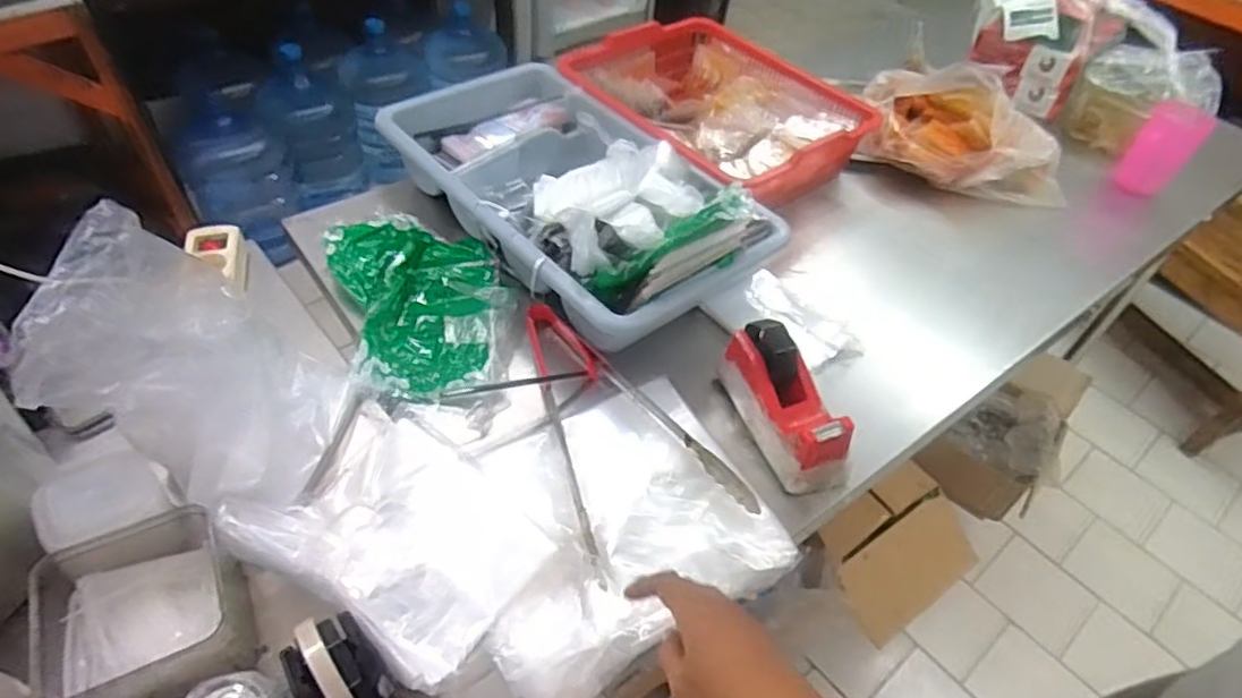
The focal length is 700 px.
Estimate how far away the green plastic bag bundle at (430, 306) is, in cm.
79.7
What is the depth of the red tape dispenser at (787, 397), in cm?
69.9
